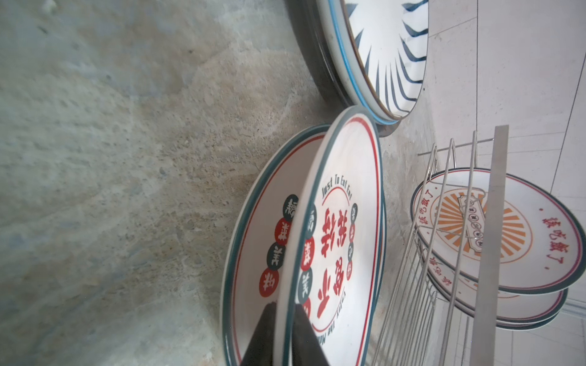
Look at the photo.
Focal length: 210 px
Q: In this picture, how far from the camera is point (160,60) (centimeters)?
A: 9.3cm.
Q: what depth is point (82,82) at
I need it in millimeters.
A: 74mm.
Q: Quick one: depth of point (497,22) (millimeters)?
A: 373mm.
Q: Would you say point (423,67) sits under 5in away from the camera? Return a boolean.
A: False
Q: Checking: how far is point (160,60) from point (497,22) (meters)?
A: 0.521m.
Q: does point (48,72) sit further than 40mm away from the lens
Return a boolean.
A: True
